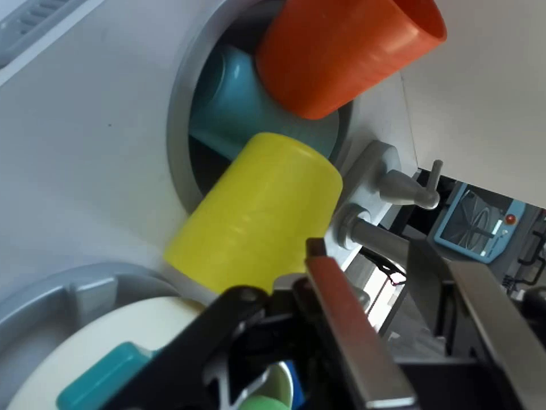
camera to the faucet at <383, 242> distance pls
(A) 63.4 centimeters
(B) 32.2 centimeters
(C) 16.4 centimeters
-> (B) 32.2 centimeters
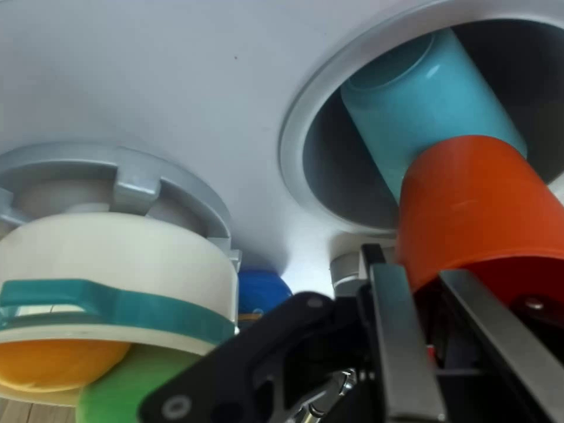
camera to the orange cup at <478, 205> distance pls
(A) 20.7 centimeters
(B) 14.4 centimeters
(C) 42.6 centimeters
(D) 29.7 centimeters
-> (B) 14.4 centimeters
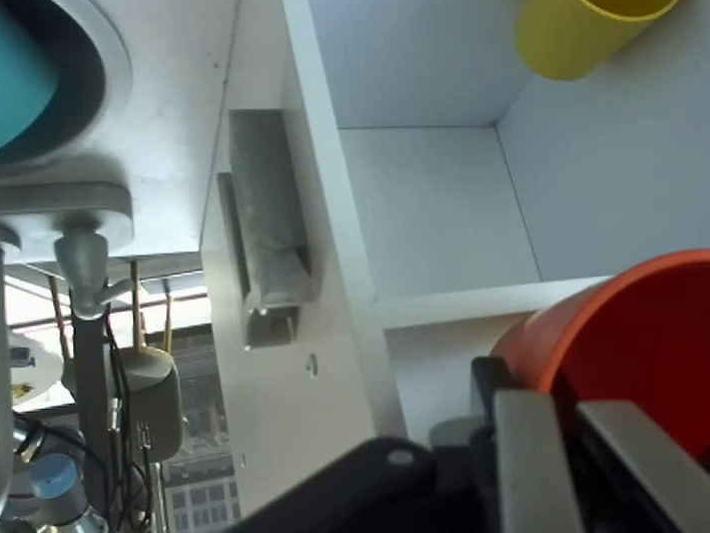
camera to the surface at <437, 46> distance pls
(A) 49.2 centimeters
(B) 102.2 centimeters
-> (A) 49.2 centimeters
